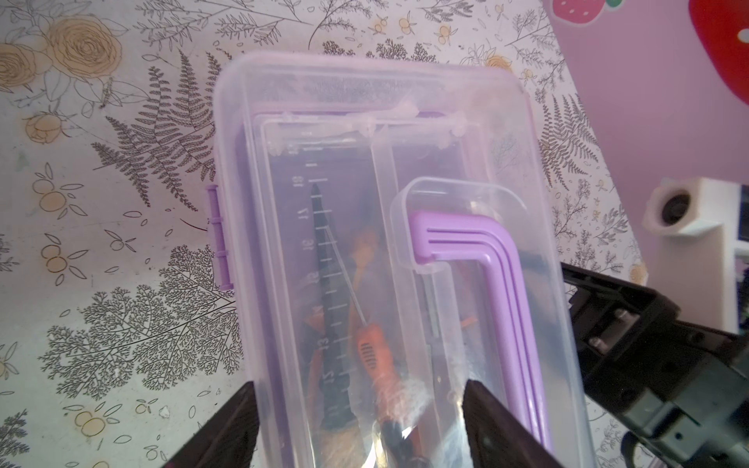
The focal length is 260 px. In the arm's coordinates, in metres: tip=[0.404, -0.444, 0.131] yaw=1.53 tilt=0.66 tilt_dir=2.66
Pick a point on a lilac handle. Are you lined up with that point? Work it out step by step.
Lilac handle: at (448, 236)
Spot straight below the gripper: (312, 333)
Error right in the picture: about 0.030 m
Error up in the picture: about 0.054 m
Picture right, in the arm's axes = (cos(yaw), sin(yaw)) = (cos(1.53), sin(1.53)) = (0.041, 0.999)
Picture up, in the arm's axes = (-sin(yaw), cos(yaw)) = (-0.999, 0.041)
Move = error right * picture right + error up * picture up = 0.030 * (0.041, 0.999) + 0.054 * (-0.999, 0.041) = (-0.053, 0.032) m
Target = tip + move = (0.404, -0.444) + (-0.053, 0.032) = (0.351, -0.412) m
Distance to move = sqrt((-0.053)^2 + 0.032^2) = 0.062 m
Lined up (within 0.02 m)? 0.062 >= 0.02, so no
